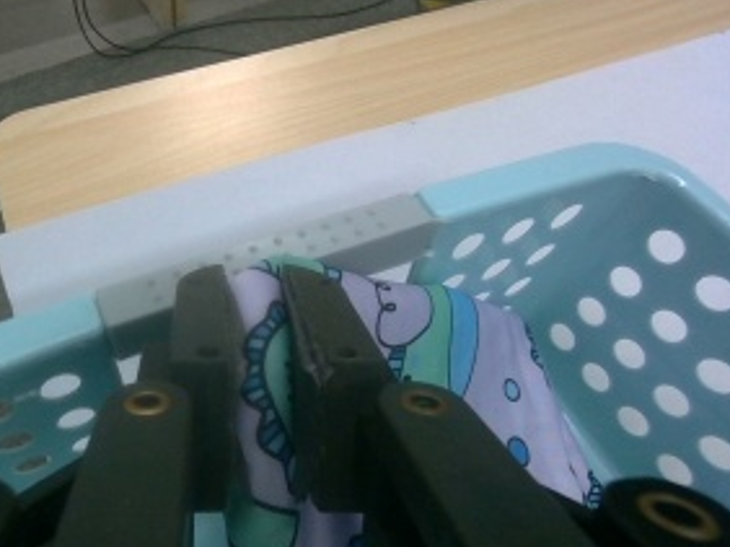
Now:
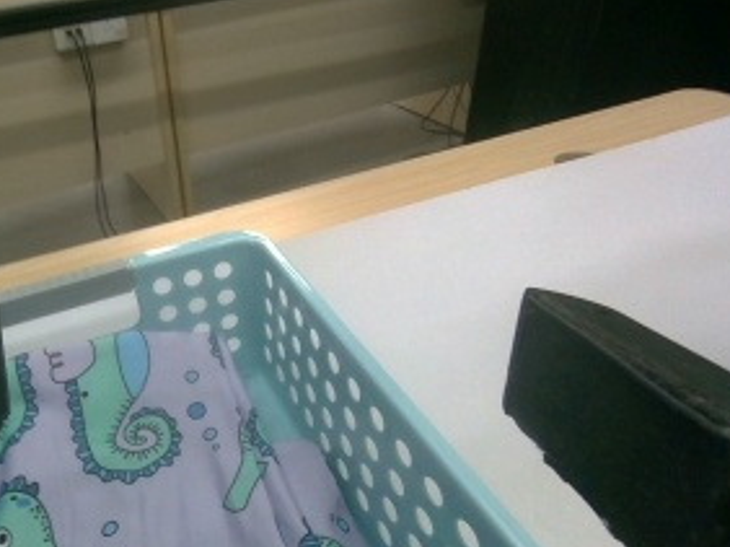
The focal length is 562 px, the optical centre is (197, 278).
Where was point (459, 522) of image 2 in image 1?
out of view
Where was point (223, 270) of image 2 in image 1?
[566, 217]
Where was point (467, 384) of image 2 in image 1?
out of view
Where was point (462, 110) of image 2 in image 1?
out of view
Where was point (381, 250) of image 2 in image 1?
[624, 133]
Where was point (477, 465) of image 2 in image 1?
out of view
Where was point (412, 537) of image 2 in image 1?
out of view
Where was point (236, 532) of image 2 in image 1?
out of view
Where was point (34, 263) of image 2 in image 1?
[84, 108]
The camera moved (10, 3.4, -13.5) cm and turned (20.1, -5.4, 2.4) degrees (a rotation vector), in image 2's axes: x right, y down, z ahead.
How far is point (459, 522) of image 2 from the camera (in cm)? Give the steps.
Same point in image 1: out of view, so can't triangulate
Depth ≈ 15.9 cm
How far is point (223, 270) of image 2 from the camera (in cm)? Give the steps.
Same point in image 1: (566, 217)
Lens distortion: small
Without the rotation = (566, 217) rotated by (-20.1, 5.4, -2.4) degrees = (657, 402)
Parallax in x = 657 - 223 = 434 px
Pixels from centre = 657 - 197 = 460 px
Depth = (focal length · move right - pixels from centre · move ahead) / parallax = (562 · 10 - 460 · (-13.5)) / 434 = (5620 - (-6210)) / 434 = 11830 / 434 = 27.3 cm
